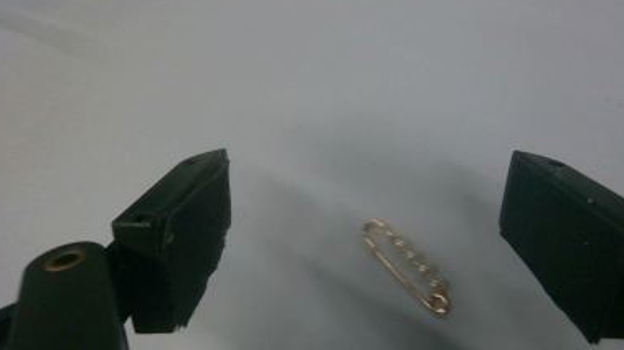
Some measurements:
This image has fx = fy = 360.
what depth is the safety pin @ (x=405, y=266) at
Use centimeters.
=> 12.5 cm
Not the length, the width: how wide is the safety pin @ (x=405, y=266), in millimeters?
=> 12 mm
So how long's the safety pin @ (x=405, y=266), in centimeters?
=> 3.9 cm
